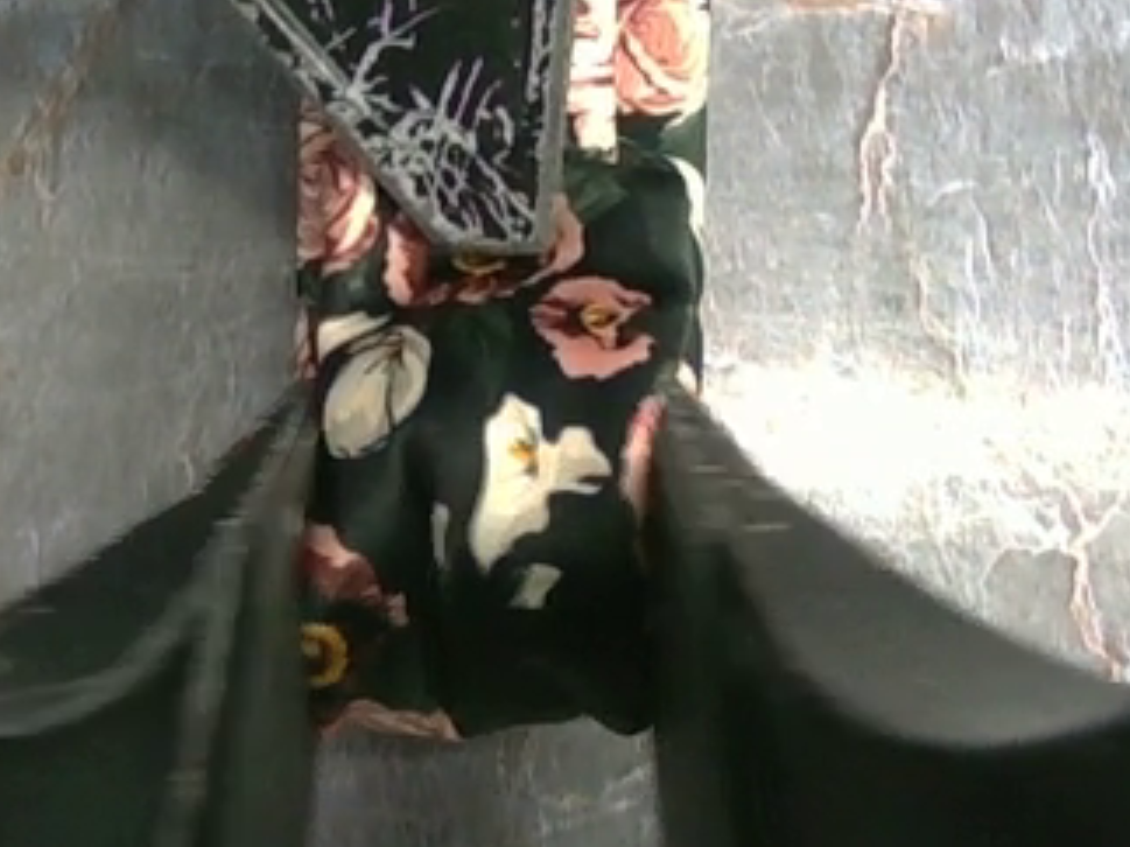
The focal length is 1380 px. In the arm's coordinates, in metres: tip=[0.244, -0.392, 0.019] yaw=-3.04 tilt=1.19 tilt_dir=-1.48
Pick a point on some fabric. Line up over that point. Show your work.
Fabric: at (474, 575)
Spot straight below the gripper: (491, 411)
Gap right in the image ≈ -0.002 m
Gap up in the image ≈ -0.019 m
Image right, in the arm's axes = (cos(yaw), sin(yaw)) = (cos(-3.04), sin(-3.04)) = (-0.995, -0.101)
Image up, in the arm's axes = (-sin(yaw), cos(yaw)) = (0.101, -0.995)
Move = gap right × image right + gap up × image up = -0.002 × (-0.995, -0.101) + (-0.019) × (0.101, -0.995) = (0.000, 0.019) m
New position = tip + move = (0.244, -0.392) + (0.000, 0.019) = (0.244, -0.373) m
Length of the move = √(0.000² + 0.019²) = 0.019 m
Lined up already (within 0.02 m)? 0.019 < 0.02, so yes
